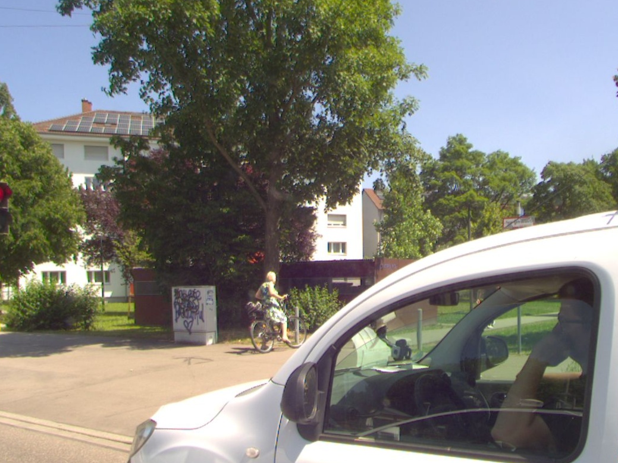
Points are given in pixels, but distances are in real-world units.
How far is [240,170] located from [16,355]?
6928 mm

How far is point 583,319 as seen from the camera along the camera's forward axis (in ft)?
5.91

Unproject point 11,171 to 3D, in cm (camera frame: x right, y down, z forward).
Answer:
(-1441, -273, 2961)

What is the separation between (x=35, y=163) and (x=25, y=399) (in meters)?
26.6

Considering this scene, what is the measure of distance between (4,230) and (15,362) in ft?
12.5

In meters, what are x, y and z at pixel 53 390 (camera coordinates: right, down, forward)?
(-3.77, 2.27, 8.66)

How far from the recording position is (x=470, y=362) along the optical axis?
3232 mm

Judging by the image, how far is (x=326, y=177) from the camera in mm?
15477

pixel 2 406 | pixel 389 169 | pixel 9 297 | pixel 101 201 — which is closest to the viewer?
pixel 2 406

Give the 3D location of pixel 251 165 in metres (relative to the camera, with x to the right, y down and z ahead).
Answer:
(-1.53, -1.68, 16.12)

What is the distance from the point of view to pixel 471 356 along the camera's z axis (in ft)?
10.7

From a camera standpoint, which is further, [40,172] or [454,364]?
[40,172]

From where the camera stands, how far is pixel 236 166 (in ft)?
52.4

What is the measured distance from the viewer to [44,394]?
8.38m

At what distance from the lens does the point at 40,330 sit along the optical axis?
1943cm

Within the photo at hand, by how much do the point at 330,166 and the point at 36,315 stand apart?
11.3m

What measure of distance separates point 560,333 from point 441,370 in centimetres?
158

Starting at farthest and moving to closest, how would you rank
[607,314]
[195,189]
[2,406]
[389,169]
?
[389,169], [195,189], [2,406], [607,314]

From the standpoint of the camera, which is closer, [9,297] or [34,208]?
[9,297]

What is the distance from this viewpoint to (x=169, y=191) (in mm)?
16312

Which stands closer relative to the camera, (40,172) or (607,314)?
(607,314)

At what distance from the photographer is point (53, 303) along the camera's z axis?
2024cm

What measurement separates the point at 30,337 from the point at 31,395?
9504 mm
